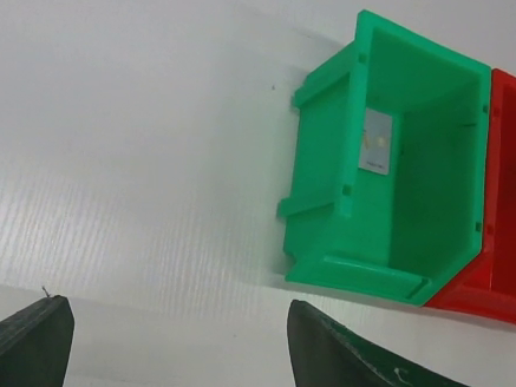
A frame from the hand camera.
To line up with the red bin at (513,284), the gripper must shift right.
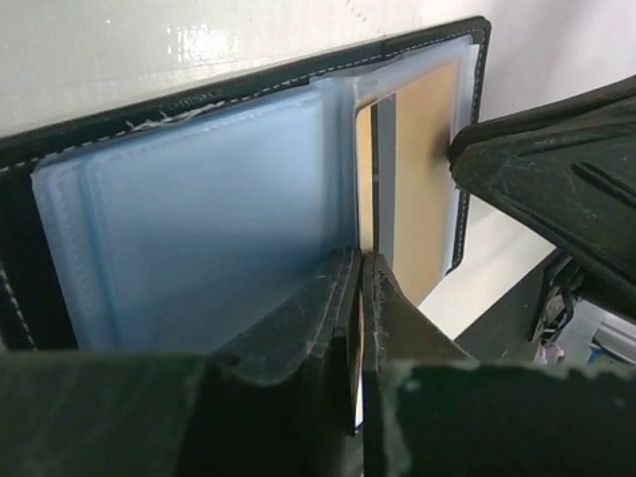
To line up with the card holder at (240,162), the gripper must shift left.
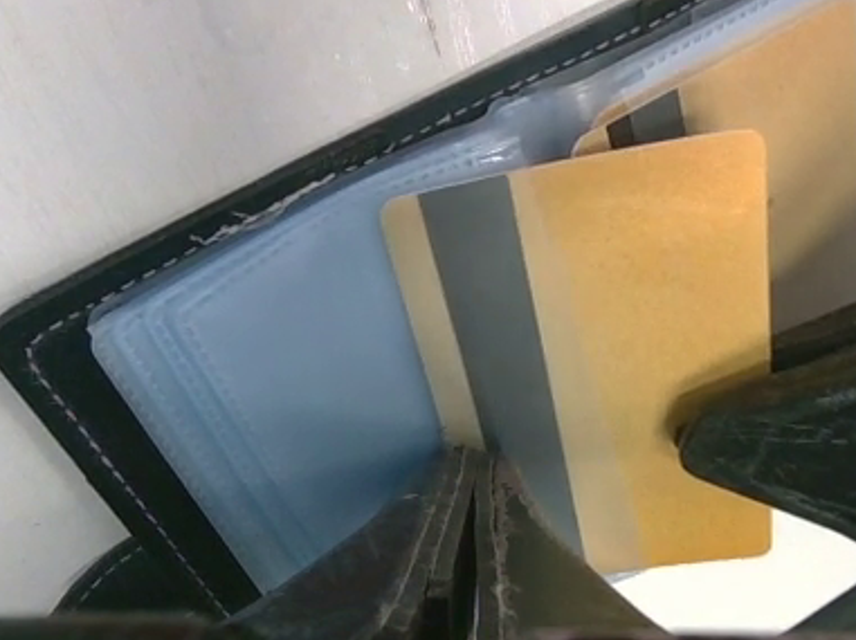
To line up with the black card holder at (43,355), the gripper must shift left.
